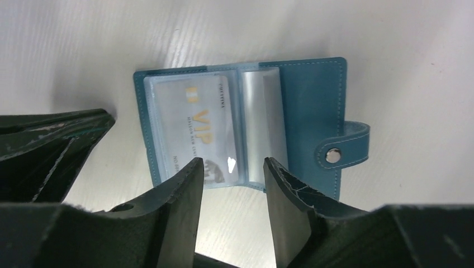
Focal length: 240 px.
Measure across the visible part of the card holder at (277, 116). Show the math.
Real size ~ 10.1 cm
Edge pixels: (249, 63), (256, 188)
Size in pixels = sqrt((256 - 249)**2 + (188 - 63)**2) = 125 px
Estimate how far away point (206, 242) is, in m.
0.236
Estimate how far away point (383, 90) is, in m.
0.187
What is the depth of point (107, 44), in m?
0.185
